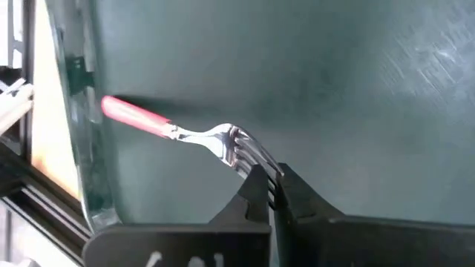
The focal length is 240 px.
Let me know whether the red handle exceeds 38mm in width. no
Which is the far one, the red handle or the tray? red handle
